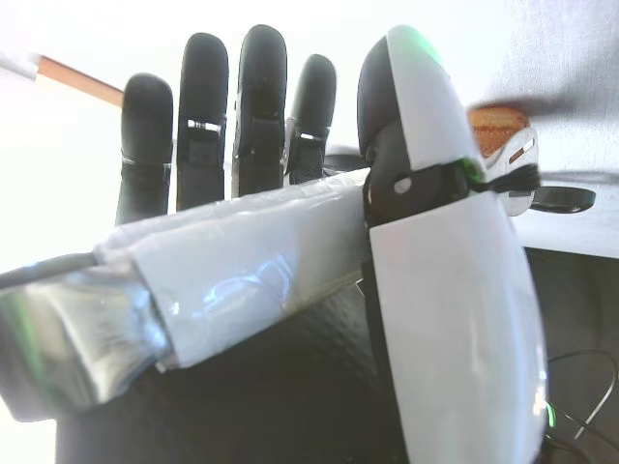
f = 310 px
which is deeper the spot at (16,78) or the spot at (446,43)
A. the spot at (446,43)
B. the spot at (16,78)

B. the spot at (16,78)

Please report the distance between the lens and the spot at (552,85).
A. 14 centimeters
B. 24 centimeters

A. 14 centimeters

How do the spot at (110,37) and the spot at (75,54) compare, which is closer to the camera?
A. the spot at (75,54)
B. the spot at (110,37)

B. the spot at (110,37)

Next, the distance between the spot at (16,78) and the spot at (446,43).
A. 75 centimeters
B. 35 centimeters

B. 35 centimeters

